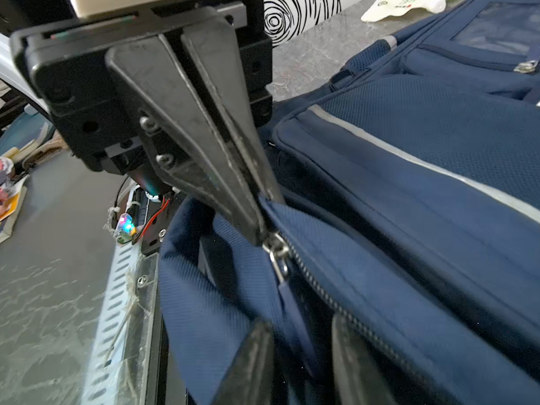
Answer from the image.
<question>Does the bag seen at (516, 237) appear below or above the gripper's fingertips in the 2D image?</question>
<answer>above</answer>
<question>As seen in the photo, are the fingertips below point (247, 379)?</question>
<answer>no</answer>
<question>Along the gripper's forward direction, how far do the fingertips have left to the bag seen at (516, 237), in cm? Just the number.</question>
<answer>3.4</answer>
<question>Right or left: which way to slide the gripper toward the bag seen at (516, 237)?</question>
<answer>right</answer>
